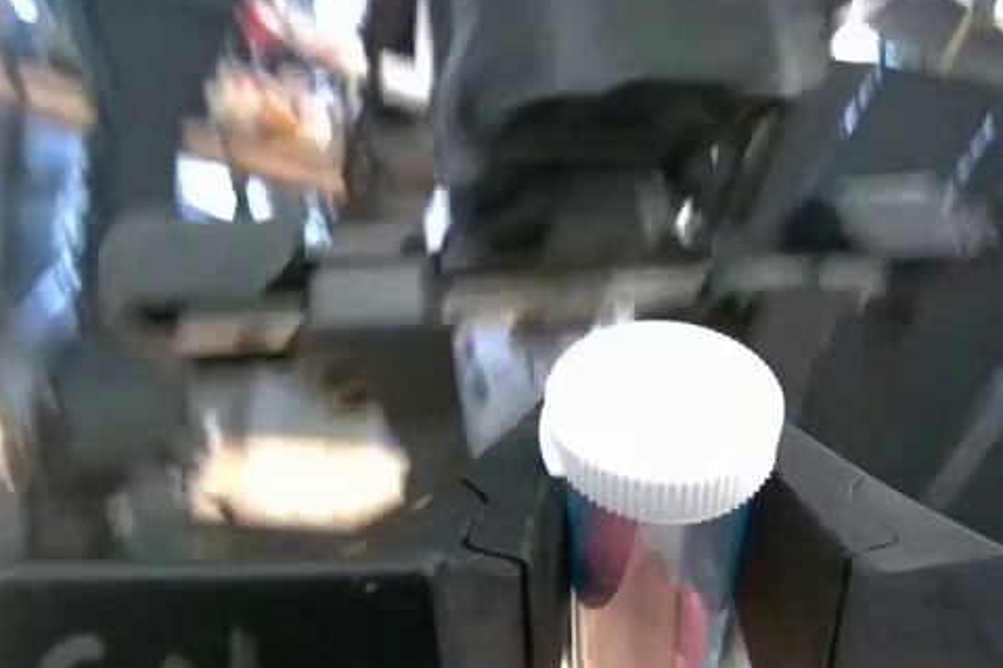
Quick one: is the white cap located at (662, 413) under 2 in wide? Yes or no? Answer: yes
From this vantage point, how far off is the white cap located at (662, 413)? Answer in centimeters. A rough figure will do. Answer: roughly 7 cm
